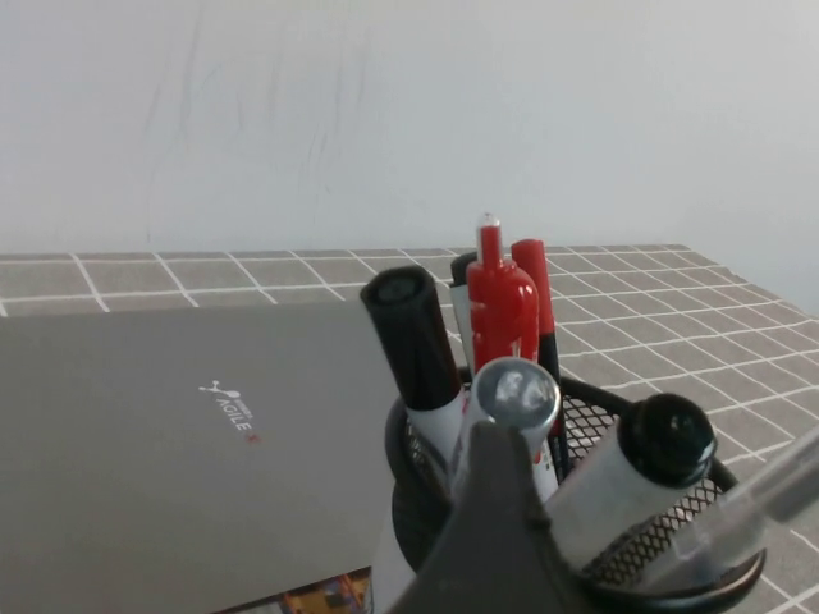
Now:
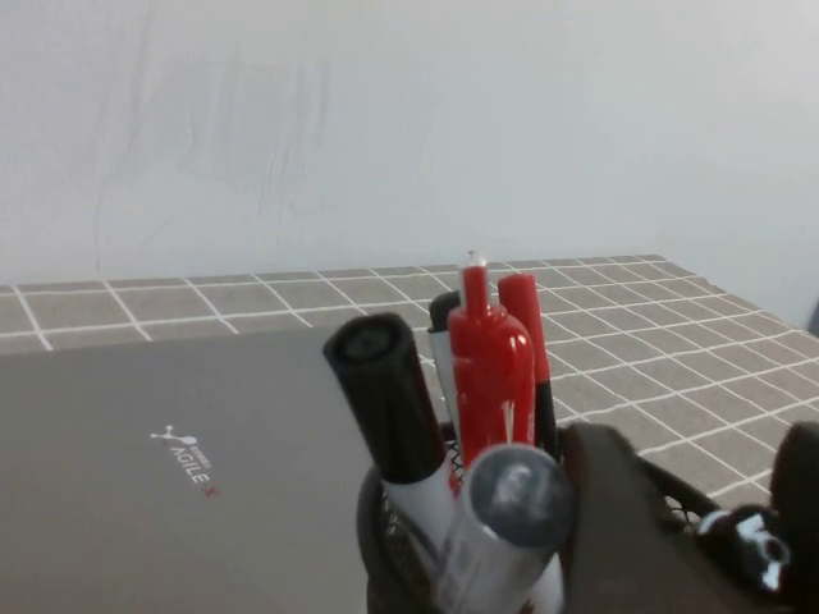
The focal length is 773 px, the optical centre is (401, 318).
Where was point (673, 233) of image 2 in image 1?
[698, 224]
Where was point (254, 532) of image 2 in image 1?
[291, 474]
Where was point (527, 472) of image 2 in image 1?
[520, 376]
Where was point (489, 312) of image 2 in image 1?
[501, 265]
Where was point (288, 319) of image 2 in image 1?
[323, 292]
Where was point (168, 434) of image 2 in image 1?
[214, 388]
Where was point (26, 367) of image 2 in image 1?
[86, 326]
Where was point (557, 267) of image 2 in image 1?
[581, 254]
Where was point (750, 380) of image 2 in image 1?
[763, 364]
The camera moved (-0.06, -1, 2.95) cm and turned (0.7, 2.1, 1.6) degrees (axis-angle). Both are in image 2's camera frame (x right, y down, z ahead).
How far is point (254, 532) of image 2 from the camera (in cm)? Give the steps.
In image 1: (291, 474)
Lens distortion: small
With the camera's turn undone = (291, 474) rotated by (-0.7, -2.1, -1.6) degrees = (266, 488)
Shift in y = 488 - 532 = -44 px
Pixels from centre = 488 - 318 = 170 px
Depth = (focal length × move down - pixels from centre × move ahead) / shift = (773 × (-1) - 170 × 2.95) / (-44) = (-773 - 501.5) / (-44) = -1274.5 / (-44) = 29.0 cm
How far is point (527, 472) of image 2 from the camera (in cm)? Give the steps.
In image 1: (520, 376)
Lens distortion: small
With the camera's turn undone = (520, 376) rotated by (-0.7, -2.1, -1.6) degrees = (493, 382)
Shift in y = 382 - 472 = -90 px
Pixels from centre = 382 - 318 = 64 px
Depth = (focal length × move down - pixels from centre × move ahead) / shift = (773 × (-1) - 64 × 2.95) / (-90) = (-773 - 188.8) / (-90) = -961.8 / (-90) = 10.7 cm
